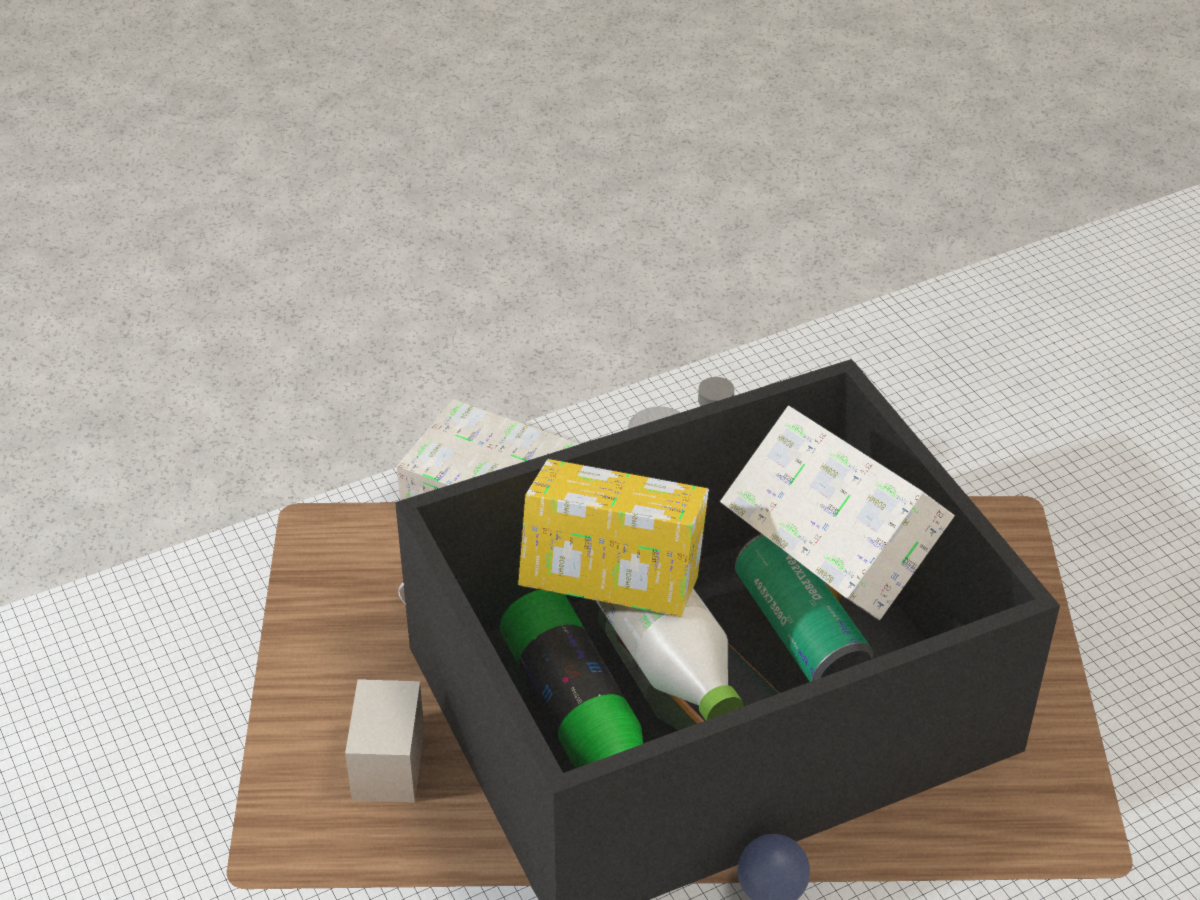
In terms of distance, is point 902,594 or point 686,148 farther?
point 686,148

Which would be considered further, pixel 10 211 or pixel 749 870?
pixel 10 211

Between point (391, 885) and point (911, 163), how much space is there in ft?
6.864

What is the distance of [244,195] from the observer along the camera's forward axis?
319.5cm

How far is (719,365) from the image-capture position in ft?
6.137

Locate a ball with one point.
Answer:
[773, 869]

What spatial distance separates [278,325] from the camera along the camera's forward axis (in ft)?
9.697

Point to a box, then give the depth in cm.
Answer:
(837, 511), 144.7 cm

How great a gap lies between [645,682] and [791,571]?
0.472 ft

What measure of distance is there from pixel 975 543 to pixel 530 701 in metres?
0.373

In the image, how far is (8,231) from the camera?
3.125 m

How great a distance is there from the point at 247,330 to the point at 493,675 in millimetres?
1674

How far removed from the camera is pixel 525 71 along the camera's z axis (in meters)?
3.463

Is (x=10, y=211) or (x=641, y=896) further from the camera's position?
(x=10, y=211)

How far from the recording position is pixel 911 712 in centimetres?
142.6

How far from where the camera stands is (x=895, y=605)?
5.392ft

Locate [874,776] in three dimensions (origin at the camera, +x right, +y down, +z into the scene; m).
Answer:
(0.204, 0.243, 1.462)

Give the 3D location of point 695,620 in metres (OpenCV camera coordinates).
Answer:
(0.071, 0.126, 1.456)

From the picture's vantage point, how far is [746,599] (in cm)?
164.8
